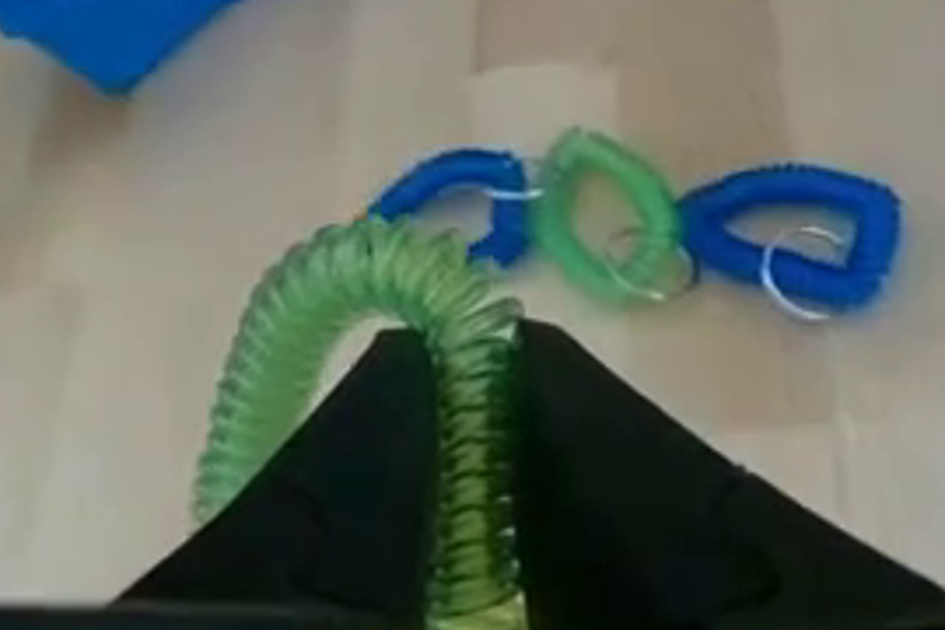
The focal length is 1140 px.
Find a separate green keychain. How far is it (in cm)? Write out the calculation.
Pixel: (631, 278)
Endpoints: (563, 272), (660, 176)
Span in the image = √((660 − 563)² + (272 − 176)²) = 136 px
Physical span ≈ 3.7 cm
Distance = focal length × physical span / span in the image = 1140 × 3.7 / 136 = 31.0 cm
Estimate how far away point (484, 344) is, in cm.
9.9
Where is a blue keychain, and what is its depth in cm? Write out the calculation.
Pixel: (834, 285)
Endpoints: (687, 241), (897, 241)
Span in the image = 897 − 687 = 210 px
Physical span ≈ 5.0 cm
Distance = focal length × physical span / span in the image = 1140 × 5.0 / 210 = 27.1 cm
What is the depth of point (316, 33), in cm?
42.7
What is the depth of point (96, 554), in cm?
33.6
